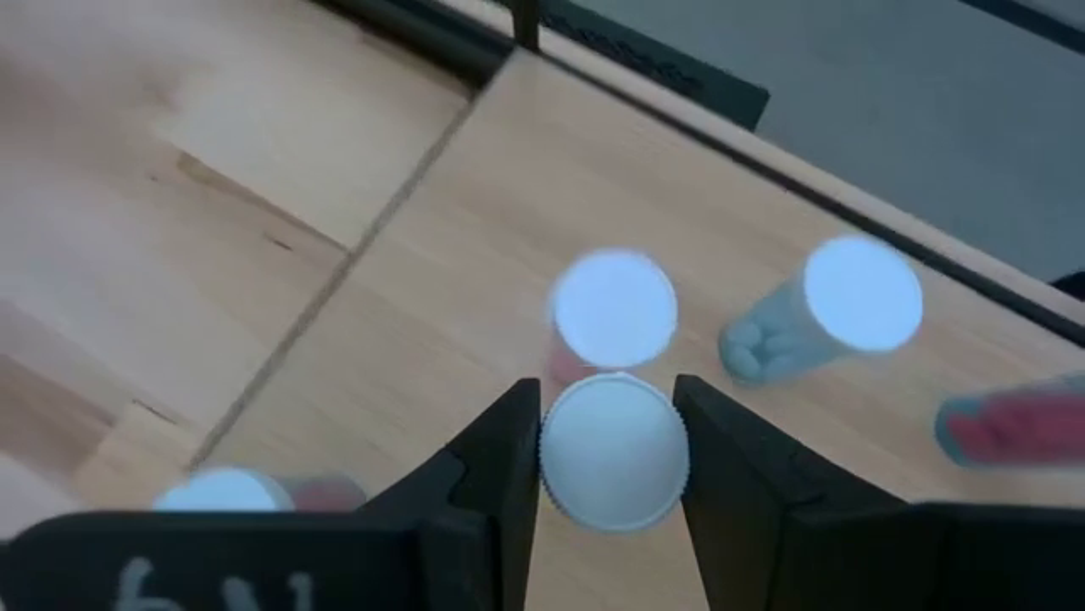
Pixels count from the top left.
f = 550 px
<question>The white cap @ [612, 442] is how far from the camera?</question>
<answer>The depth is 9.3cm.</answer>
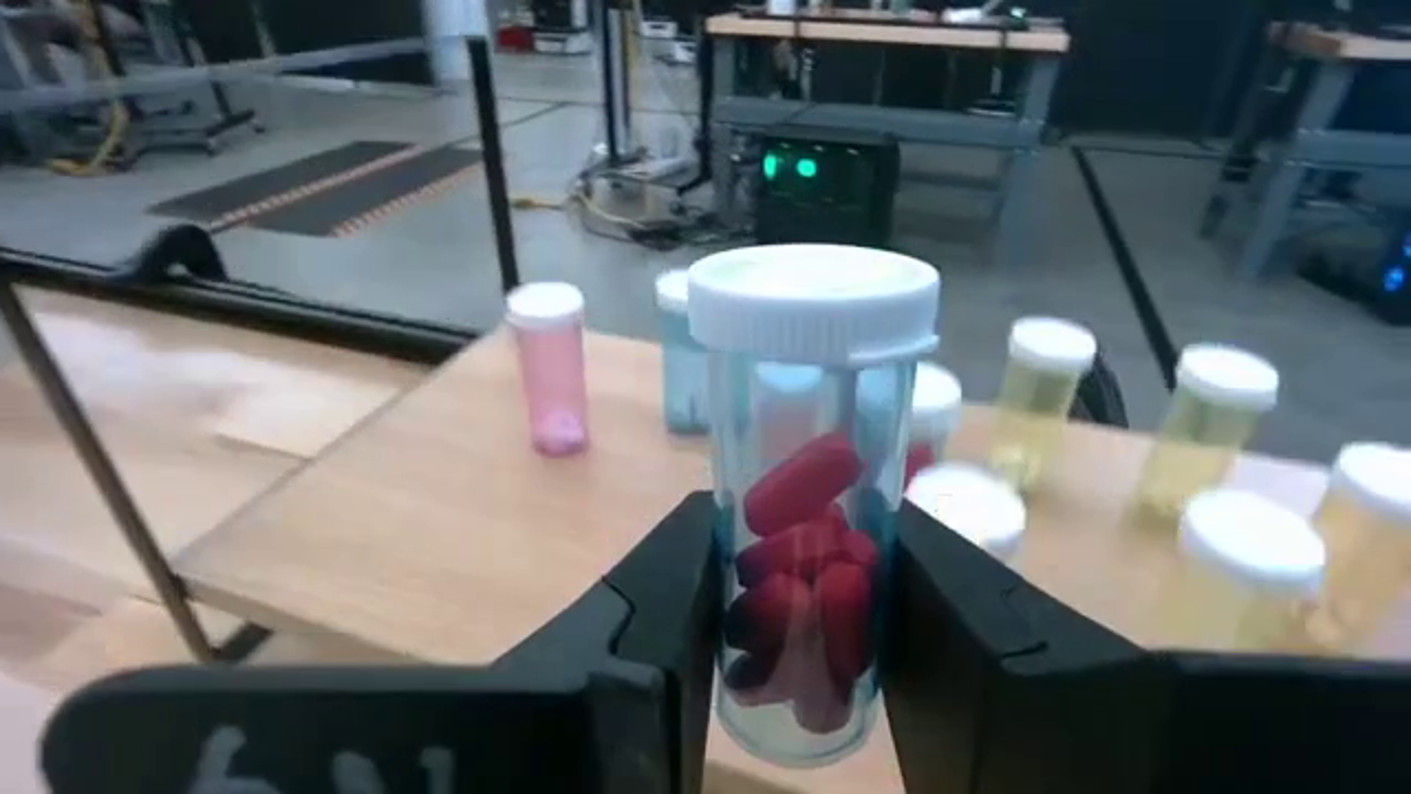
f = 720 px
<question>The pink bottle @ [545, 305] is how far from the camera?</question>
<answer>The depth is 25.1cm.</answer>
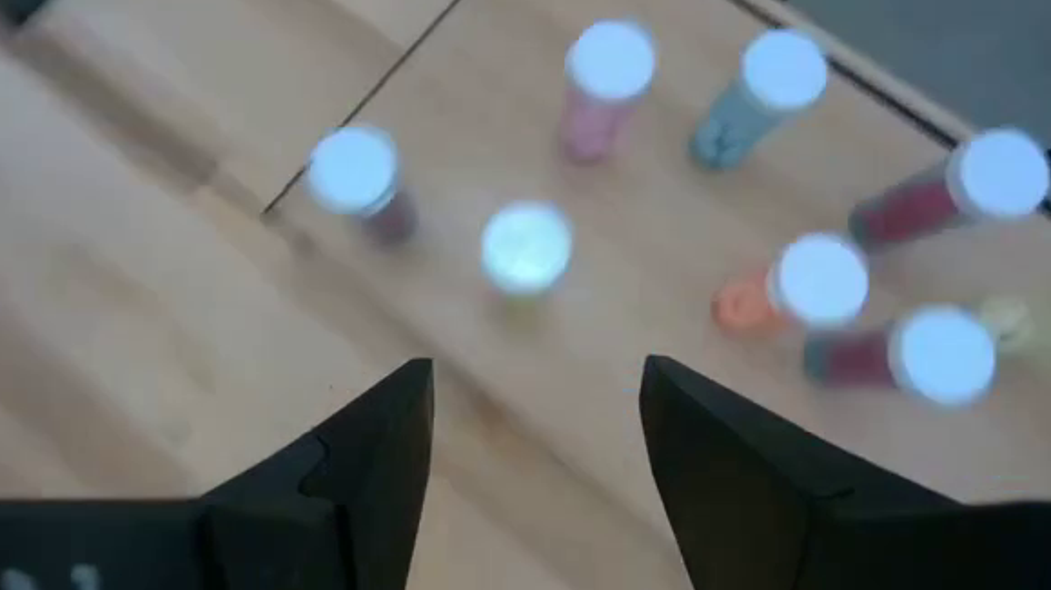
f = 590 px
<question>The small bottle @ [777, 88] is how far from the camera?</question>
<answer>The depth is 18.1cm.</answer>
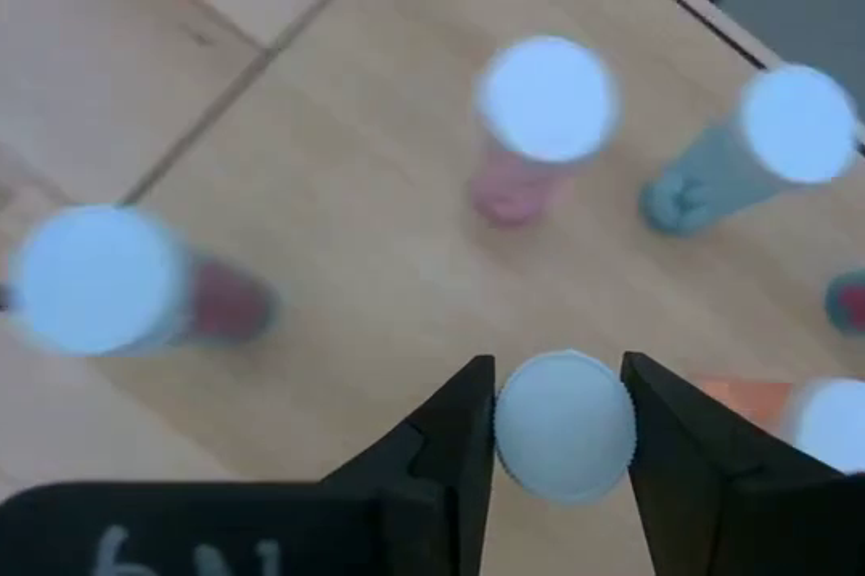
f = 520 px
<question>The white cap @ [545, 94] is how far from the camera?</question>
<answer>The depth is 10.4cm.</answer>
